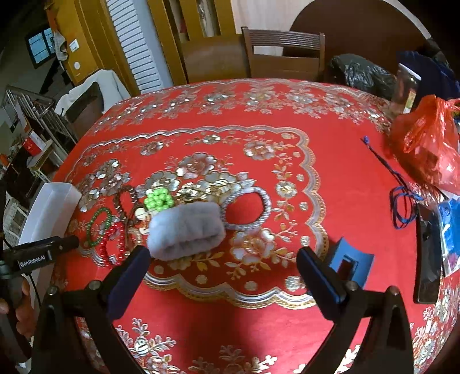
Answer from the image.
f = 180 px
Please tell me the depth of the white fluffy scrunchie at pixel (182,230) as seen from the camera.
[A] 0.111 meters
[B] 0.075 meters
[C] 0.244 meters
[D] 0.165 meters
D
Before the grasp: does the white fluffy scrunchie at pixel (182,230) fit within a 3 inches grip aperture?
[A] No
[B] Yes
B
